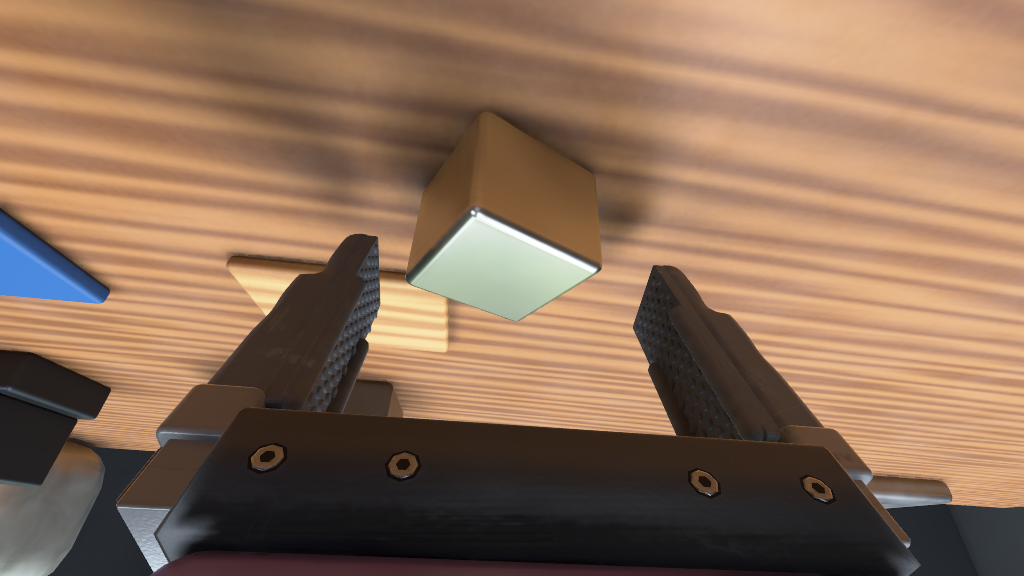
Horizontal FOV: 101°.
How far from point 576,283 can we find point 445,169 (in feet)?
0.18

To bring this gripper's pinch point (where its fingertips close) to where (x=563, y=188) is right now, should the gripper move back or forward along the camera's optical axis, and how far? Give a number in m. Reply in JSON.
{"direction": "back", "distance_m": 0.026}

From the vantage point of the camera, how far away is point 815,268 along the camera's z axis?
18.4cm

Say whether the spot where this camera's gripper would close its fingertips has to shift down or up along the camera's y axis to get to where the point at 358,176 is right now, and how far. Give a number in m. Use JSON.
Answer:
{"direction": "up", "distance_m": 0.038}

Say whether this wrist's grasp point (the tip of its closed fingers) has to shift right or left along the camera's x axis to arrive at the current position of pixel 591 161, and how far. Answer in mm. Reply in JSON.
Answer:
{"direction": "right", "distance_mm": 25}

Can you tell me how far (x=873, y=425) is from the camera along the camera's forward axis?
0.38 m

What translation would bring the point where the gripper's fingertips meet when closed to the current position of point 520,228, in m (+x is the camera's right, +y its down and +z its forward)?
(0.001, -0.014, -0.044)

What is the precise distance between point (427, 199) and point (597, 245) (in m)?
0.06

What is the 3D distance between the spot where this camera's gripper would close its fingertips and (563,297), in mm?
66

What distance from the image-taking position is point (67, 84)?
12.3cm

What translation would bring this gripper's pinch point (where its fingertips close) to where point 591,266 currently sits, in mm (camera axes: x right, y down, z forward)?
(22, -5, -32)

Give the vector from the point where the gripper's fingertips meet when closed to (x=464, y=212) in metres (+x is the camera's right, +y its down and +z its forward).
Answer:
(-0.013, -0.018, -0.048)

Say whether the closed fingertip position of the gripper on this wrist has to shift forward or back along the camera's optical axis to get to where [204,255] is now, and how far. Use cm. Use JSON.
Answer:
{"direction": "forward", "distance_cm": 4.3}

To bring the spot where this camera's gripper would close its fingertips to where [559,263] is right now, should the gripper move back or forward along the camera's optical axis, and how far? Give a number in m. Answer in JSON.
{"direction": "back", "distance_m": 0.034}

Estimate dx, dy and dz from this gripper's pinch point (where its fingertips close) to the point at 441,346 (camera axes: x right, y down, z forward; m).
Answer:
(-0.043, 0.036, 0.101)

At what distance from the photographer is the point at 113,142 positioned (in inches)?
5.57

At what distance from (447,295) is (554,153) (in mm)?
56

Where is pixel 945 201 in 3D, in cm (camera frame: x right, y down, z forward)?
(15.0, -3.0, 14.7)

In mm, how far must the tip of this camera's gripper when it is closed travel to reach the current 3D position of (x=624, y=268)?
62

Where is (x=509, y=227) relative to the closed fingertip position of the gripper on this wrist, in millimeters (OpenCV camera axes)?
(-2, -14, -45)
